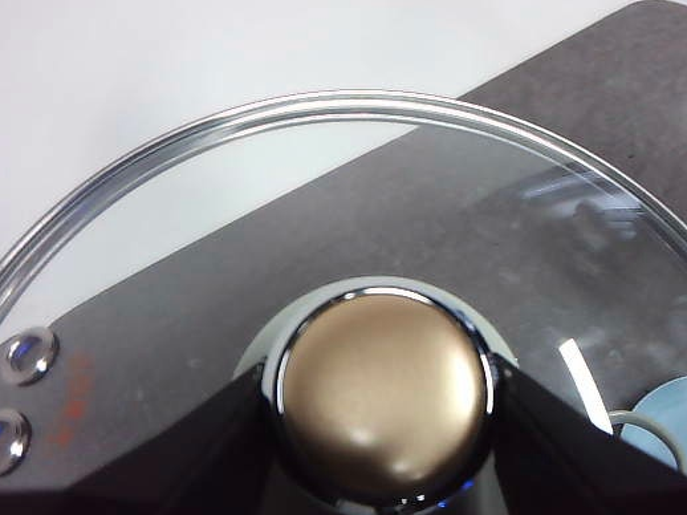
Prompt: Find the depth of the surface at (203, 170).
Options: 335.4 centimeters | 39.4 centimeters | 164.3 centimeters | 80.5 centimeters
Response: 80.5 centimeters

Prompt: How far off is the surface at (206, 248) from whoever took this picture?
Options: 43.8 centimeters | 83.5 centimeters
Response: 83.5 centimeters

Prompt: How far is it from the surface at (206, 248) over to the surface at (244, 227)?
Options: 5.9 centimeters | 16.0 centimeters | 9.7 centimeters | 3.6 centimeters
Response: 5.9 centimeters

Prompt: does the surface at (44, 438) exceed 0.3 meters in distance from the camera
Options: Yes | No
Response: Yes

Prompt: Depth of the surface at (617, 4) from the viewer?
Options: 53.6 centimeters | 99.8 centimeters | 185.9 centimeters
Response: 99.8 centimeters

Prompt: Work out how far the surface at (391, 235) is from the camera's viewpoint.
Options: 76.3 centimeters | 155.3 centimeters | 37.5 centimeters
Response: 76.3 centimeters

